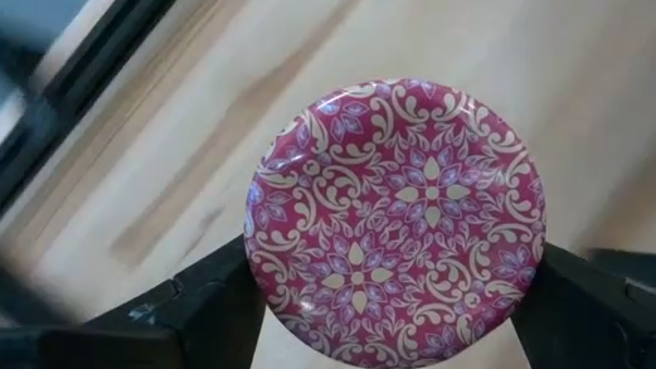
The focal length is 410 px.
I need to know whether the pink floral-topped holder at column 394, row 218 is less than 3.4 inches from the hand's fingertips.
Options: No | Yes
Yes
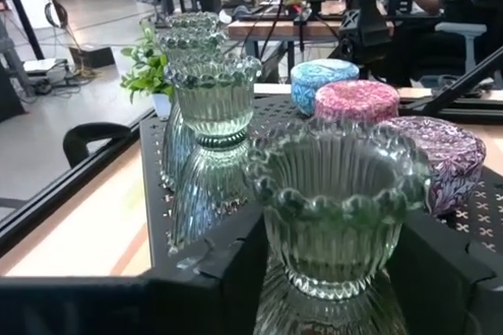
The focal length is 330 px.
I need to know whether the blue-topped holder at column 317, row 72 is less than 5.1 inches from the hand's fingertips.
Options: No | Yes
No
